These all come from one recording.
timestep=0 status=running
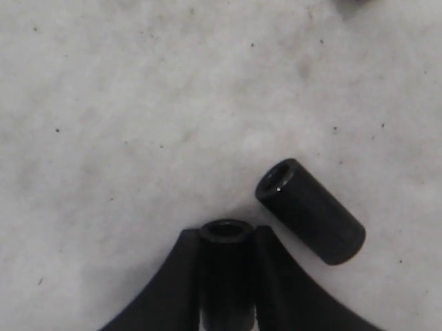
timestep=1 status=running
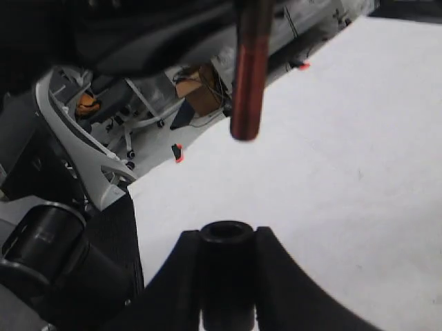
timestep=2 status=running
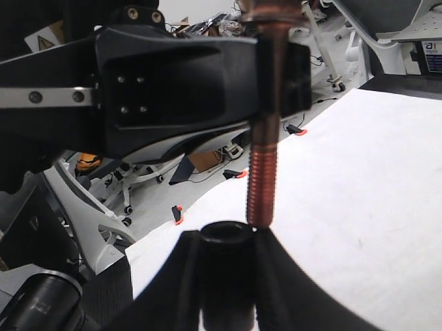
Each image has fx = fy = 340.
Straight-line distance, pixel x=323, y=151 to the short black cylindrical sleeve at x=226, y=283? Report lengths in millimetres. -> 565 millimeters.
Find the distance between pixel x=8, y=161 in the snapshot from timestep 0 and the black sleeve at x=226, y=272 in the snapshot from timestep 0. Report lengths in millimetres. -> 77 millimeters.
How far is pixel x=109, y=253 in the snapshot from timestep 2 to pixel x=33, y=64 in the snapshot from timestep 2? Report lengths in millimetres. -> 997 millimeters.
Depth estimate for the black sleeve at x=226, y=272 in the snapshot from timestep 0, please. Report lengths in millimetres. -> 101 millimeters.
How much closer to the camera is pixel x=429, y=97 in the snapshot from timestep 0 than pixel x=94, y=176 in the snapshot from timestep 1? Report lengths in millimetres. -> 956 millimeters.
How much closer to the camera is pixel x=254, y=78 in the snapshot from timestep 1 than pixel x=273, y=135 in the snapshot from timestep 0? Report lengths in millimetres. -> 24 millimeters.
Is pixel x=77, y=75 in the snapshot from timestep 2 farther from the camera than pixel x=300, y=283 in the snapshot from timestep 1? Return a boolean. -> True
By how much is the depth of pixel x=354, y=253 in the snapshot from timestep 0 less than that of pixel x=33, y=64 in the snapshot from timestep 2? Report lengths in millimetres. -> 39 millimeters.
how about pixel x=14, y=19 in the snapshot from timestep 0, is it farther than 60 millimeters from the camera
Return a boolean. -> True
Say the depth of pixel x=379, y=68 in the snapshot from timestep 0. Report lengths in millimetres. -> 113 millimeters.
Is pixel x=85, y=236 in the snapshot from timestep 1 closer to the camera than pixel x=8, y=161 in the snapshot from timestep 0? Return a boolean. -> False
